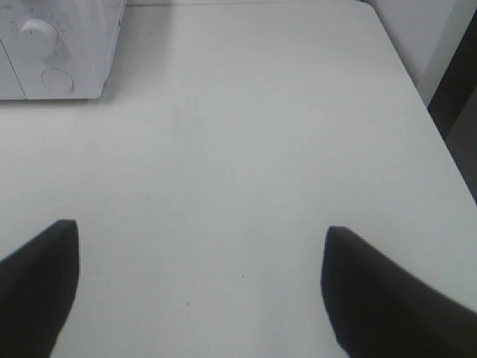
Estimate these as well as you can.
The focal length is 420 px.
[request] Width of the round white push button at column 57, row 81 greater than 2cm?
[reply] yes
